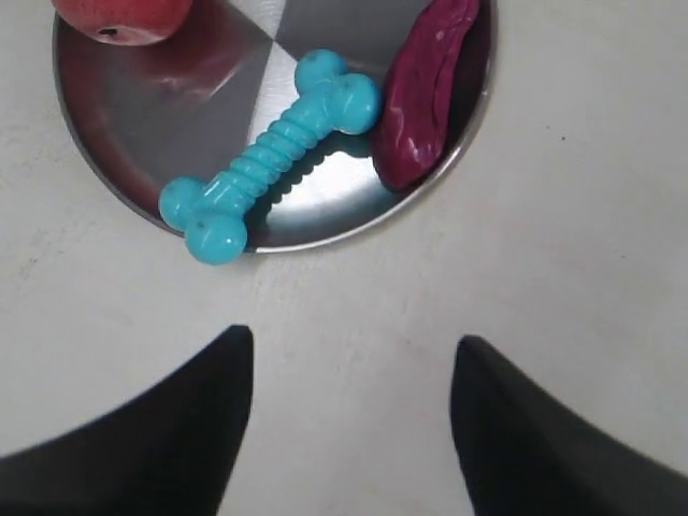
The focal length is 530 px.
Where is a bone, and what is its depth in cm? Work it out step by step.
Position in the image: (270, 156)
Edges: (185, 237), (353, 73)
Size in pixels = sqrt((353 - 185)^2 + (237 - 73)^2) = 235 px
Physical size ≈ 12.4 cm
Depth = focal length * physical size / size in pixels = 530 * 12.4 / 235 = 28.0 cm
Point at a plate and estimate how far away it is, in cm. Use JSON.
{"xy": [119, 141], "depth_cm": 31.8}
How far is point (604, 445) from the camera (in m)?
0.076
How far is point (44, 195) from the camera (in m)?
0.324
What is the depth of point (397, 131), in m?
0.280
